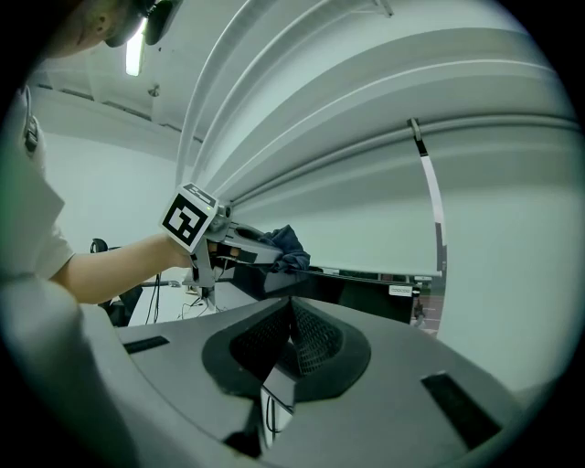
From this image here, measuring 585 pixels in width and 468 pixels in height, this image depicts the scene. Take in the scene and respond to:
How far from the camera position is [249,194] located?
1.298 m

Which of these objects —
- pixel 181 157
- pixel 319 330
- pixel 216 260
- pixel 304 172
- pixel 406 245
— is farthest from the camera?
pixel 181 157

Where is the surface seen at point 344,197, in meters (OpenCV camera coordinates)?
(0.256, -0.162, 0.642)

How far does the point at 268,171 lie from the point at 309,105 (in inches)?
20.28

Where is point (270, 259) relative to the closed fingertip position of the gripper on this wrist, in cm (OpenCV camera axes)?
(-2.9, -0.6, 11.9)

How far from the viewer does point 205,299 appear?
1.018m

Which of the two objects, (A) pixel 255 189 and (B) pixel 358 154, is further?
(A) pixel 255 189

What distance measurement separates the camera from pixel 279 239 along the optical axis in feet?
0.804

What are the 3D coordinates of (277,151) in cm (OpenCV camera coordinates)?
(-8.5, -46.9, 74.4)

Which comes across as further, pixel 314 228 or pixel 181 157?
pixel 181 157

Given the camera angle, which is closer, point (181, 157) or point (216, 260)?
point (216, 260)

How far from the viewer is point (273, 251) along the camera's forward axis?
0.741 feet

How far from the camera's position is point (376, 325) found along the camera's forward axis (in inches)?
2.47

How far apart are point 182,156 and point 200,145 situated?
157.4 centimetres

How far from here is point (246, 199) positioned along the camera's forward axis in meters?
1.404

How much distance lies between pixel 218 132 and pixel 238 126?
0.330 meters

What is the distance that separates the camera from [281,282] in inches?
9.25

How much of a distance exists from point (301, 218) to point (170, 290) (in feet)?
4.825

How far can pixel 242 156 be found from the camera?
1.085 meters

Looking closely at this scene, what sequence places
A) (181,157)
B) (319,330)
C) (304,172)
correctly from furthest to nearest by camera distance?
(181,157) → (304,172) → (319,330)

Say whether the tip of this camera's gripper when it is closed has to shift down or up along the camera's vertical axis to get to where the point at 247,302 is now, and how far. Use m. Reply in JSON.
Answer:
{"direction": "down", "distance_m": 0.122}

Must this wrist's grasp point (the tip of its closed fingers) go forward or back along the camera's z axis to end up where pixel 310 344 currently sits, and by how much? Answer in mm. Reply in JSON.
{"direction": "back", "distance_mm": 29}

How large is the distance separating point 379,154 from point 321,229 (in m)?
0.468

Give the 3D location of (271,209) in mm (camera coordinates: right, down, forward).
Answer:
(-154, -164, 1053)

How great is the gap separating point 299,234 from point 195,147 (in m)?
2.752

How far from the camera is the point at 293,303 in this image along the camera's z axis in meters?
0.101

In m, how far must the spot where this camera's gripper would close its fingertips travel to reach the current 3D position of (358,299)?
0.096
